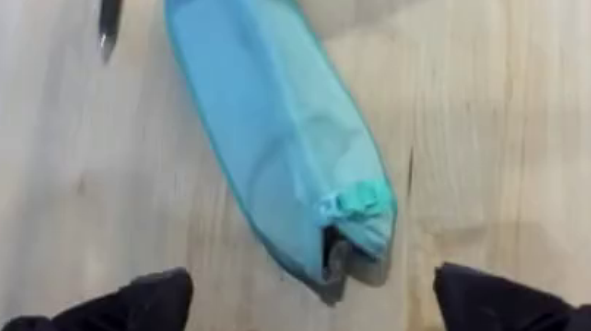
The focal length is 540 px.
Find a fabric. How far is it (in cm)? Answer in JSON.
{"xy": [292, 139], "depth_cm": 25.2}
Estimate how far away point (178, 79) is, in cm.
35.9
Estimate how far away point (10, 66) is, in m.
0.37
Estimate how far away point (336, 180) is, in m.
0.25
